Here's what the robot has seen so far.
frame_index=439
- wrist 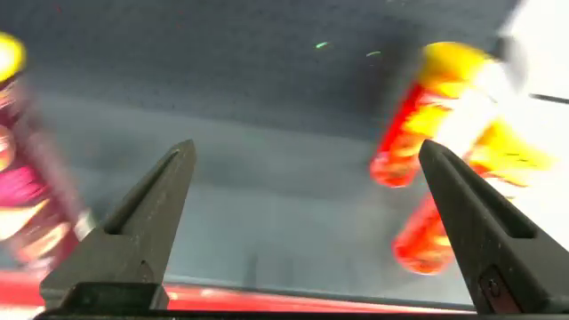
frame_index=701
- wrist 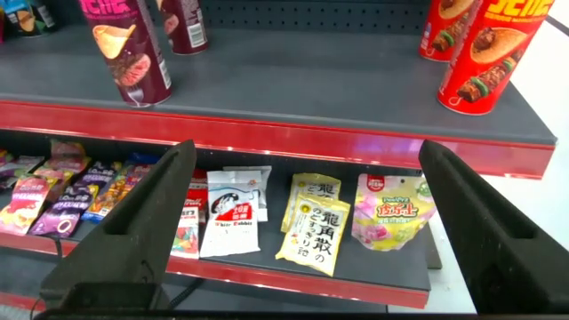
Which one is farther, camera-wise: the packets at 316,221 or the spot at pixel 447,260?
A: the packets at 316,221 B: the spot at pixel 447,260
B
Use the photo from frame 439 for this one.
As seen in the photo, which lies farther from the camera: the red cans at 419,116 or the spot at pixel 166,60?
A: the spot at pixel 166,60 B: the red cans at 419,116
A
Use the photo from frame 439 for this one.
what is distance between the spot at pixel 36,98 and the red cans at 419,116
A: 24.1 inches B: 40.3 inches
A
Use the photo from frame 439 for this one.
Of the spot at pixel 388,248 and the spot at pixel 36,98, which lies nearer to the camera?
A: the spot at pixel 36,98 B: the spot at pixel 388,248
B
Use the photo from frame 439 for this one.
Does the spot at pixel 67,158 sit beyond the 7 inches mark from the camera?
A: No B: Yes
B
